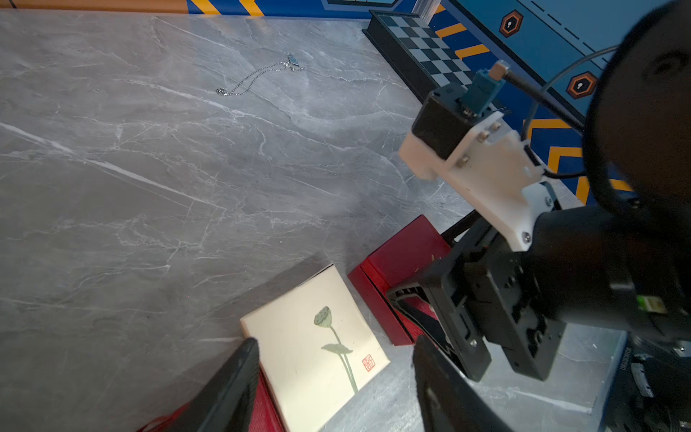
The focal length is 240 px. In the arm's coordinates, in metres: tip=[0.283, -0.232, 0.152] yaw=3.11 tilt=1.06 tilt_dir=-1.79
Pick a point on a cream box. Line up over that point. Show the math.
Cream box: at (299, 348)
Going straight down, the gripper lands at: (294, 361)
Offset right in the picture: about 0.004 m
Offset up in the picture: about 0.007 m
Picture right, in the arm's axes = (cos(yaw), sin(yaw)) = (cos(3.11), sin(3.11)) = (-1.000, 0.032)
Picture up, in the arm's axes = (-sin(yaw), cos(yaw)) = (-0.032, -1.000)
Move = offset right * picture right + offset up * picture up = 0.004 * (-1.000, 0.032) + 0.007 * (-0.032, -1.000) = (-0.004, -0.007) m
New position = tip + move = (0.283, -0.232) + (-0.004, -0.007) = (0.279, -0.239) m
Distance to move = sqrt((-0.004)^2 + (-0.007)^2) = 0.008 m
Lined up before moving (within 0.02 m)? 0.008 < 0.02, so yes
